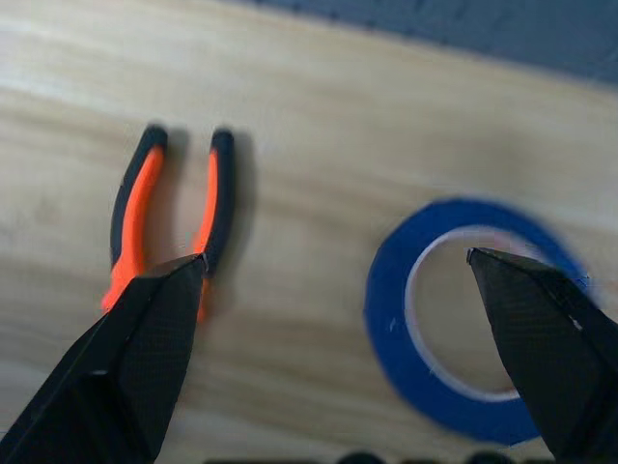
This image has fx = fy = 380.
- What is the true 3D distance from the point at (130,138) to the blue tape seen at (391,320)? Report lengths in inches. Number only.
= 6.4
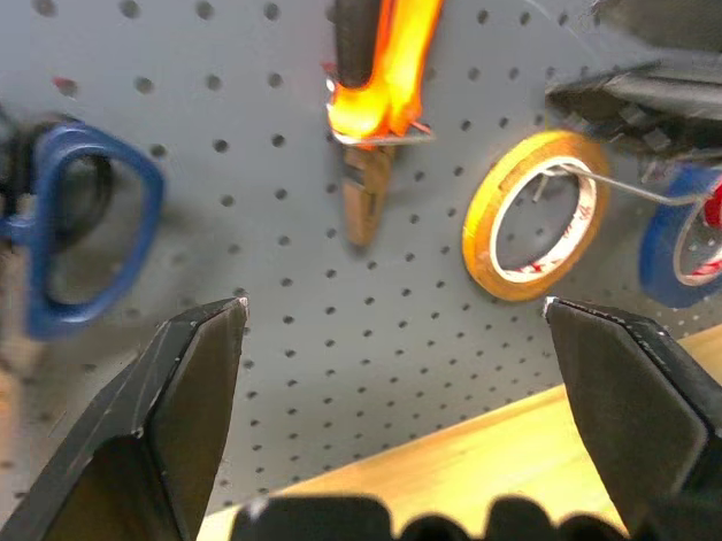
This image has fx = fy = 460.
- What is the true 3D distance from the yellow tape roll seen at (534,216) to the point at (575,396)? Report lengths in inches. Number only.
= 8.2
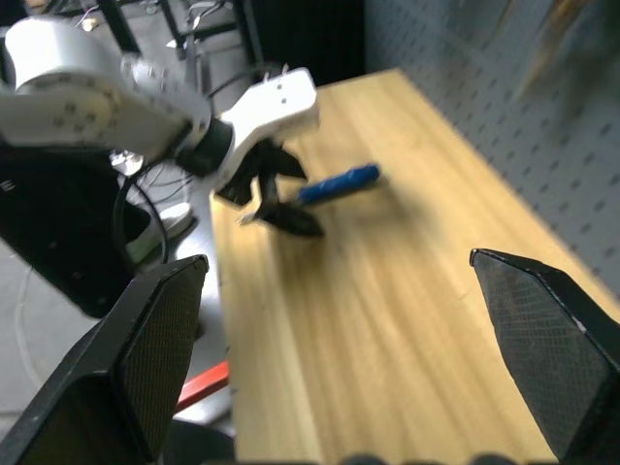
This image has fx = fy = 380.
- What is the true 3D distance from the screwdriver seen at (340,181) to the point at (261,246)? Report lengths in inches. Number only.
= 4.0
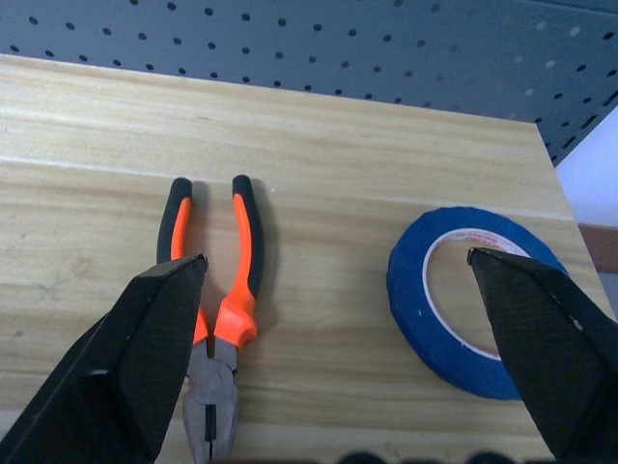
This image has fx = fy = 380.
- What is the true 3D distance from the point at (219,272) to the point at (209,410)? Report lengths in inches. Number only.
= 2.7
